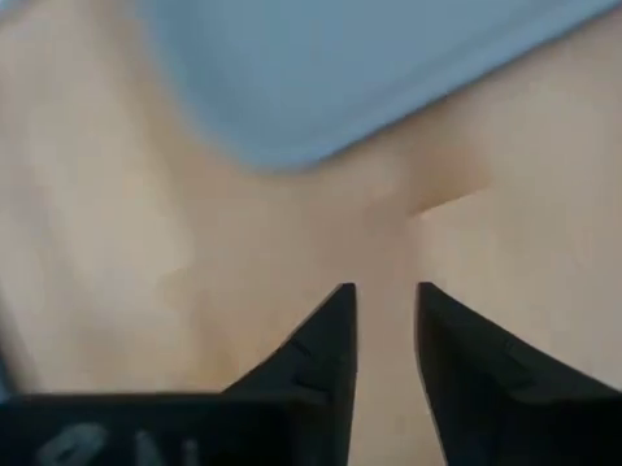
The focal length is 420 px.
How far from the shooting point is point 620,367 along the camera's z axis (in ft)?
0.695

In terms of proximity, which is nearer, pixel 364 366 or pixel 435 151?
pixel 435 151

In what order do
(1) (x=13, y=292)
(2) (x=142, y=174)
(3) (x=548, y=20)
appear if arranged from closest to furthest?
(3) (x=548, y=20) → (2) (x=142, y=174) → (1) (x=13, y=292)

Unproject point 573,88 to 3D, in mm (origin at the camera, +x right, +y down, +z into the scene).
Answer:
(129, -71, 195)

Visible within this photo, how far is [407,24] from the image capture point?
212mm

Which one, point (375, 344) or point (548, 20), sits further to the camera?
point (375, 344)

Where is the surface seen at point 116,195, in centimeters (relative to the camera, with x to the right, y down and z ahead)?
(-12.7, -2.5, 28.2)

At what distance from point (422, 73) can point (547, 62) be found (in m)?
0.060

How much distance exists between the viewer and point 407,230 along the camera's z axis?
0.764ft

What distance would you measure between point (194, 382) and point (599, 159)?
0.917 ft

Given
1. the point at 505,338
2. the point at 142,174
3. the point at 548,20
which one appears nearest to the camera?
the point at 505,338

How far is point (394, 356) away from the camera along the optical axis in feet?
0.809

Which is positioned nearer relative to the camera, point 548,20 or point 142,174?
point 548,20

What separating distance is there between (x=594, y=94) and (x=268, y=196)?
0.592 ft

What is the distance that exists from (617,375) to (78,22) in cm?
37.8

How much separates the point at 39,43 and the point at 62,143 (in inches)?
2.52

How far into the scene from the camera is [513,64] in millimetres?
200

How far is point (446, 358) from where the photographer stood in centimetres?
8.0

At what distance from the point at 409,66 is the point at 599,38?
0.090 metres

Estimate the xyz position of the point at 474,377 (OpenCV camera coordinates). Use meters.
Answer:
(0.027, 0.024, 0.068)

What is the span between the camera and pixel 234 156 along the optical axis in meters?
0.253

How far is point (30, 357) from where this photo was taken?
12.92 inches

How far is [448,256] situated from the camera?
22.9cm
